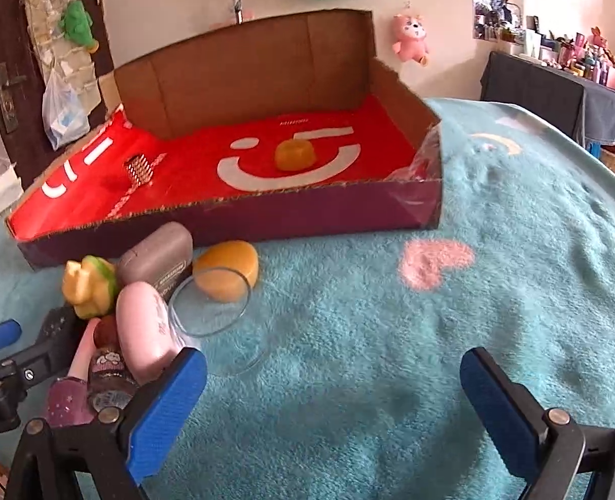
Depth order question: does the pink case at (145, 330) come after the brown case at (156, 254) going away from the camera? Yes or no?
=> No
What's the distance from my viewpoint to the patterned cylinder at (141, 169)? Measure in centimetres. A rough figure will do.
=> Depth: 29 centimetres.
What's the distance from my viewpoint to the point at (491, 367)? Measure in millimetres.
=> Approximately 82 millimetres.
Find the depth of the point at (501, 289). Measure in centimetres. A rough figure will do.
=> Roughly 14 centimetres.
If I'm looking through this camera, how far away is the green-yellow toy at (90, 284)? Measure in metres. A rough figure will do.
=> Approximately 0.14 metres.
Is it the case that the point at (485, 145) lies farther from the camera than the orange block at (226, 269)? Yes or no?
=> Yes
